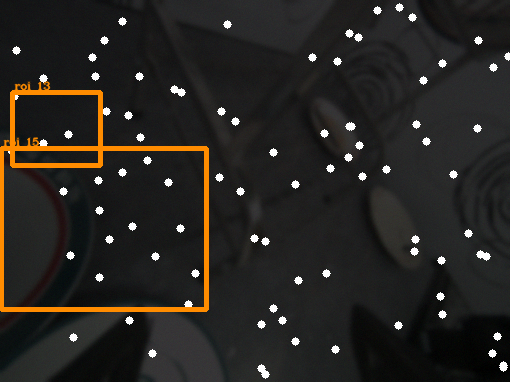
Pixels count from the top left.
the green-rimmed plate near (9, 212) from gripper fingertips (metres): 0.235
